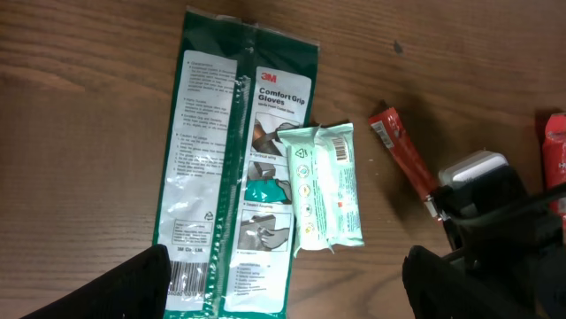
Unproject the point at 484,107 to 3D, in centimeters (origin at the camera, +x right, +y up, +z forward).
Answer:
(26.5, 6.9, 37.8)

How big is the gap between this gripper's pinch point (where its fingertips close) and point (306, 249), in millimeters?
224

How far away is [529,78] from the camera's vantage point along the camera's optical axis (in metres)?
0.40

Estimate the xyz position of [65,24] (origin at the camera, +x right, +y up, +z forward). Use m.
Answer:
(-0.191, 0.118, 0.247)

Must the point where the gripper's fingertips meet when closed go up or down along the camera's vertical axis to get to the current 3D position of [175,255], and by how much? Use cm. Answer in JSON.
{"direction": "down", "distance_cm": 5.3}

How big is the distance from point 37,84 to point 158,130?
0.337 ft

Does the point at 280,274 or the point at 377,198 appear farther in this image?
the point at 377,198

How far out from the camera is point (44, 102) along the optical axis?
0.797 ft

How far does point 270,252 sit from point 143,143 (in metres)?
0.16

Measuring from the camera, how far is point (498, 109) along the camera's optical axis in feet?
1.26

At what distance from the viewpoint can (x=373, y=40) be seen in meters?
0.33

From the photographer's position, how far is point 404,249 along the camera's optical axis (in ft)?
1.13

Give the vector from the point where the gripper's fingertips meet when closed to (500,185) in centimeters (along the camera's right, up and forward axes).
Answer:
(15.5, 1.5, 10.8)

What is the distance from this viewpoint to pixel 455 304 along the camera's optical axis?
6.8 centimetres

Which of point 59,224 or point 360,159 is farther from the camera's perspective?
point 360,159

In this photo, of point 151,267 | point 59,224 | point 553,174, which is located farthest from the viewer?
point 553,174

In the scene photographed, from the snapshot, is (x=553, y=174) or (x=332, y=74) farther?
(x=553, y=174)

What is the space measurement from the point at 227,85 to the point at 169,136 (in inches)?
2.85

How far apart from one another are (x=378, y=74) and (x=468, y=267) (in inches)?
8.50

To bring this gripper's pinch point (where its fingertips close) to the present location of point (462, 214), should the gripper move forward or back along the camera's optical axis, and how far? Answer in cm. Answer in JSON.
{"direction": "forward", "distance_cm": 11.5}

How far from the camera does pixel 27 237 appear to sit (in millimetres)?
240

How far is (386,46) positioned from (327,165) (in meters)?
0.17

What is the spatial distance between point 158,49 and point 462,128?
366mm

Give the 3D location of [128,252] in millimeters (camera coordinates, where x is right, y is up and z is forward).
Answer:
(-144, -85, 262)

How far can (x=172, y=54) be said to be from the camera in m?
0.27

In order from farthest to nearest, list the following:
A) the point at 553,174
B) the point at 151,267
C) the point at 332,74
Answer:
1. the point at 553,174
2. the point at 332,74
3. the point at 151,267

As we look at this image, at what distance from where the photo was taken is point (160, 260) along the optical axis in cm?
9.4
